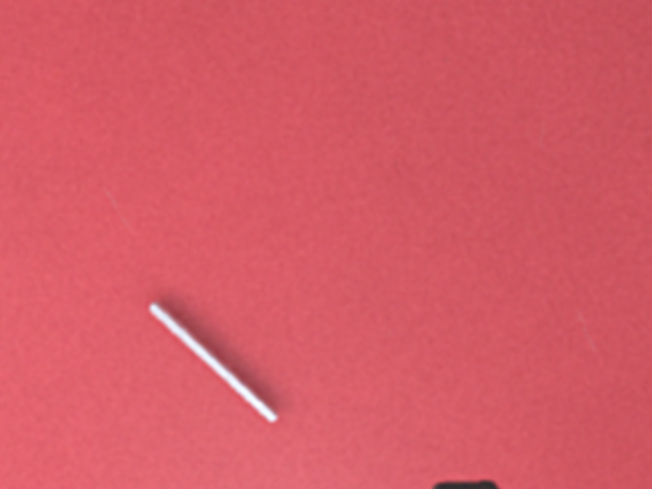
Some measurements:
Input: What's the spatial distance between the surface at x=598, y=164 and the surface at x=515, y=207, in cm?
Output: Around 3.4 centimeters, point to point.
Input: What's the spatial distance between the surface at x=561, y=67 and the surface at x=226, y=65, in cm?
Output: Around 12.2 centimeters, point to point.
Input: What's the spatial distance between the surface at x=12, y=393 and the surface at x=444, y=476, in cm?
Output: Around 18.6 centimeters, point to point.
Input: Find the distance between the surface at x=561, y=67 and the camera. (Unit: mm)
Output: Roughly 282 millimeters from the viewpoint.
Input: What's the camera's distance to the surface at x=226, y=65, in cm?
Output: The surface at x=226, y=65 sits about 25.7 centimeters away.
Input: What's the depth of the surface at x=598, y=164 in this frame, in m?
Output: The camera is 0.296 meters from the surface at x=598, y=164.
